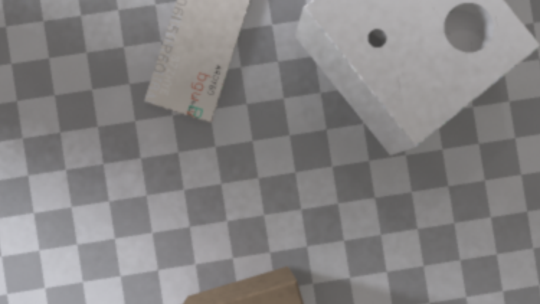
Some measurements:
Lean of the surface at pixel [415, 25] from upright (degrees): 90 deg
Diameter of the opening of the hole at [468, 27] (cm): 1.8 centimetres
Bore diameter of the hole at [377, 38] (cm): 0.7 centimetres
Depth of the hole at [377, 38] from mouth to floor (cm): 1.0 centimetres
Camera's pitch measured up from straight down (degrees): 4 deg
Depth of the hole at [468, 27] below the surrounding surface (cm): 1.1 centimetres
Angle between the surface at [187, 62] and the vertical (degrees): 90 deg
